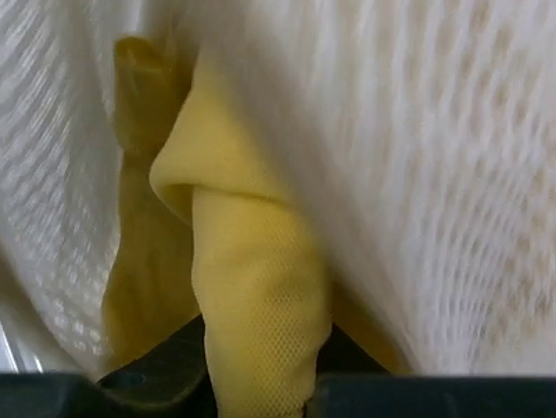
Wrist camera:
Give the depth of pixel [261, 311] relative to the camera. 8.3 centimeters
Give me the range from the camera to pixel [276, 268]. 8.6 centimeters
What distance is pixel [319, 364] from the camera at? 8.3 centimeters
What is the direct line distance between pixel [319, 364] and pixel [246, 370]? 1.1 centimeters
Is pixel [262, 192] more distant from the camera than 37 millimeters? yes
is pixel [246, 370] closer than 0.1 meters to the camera yes
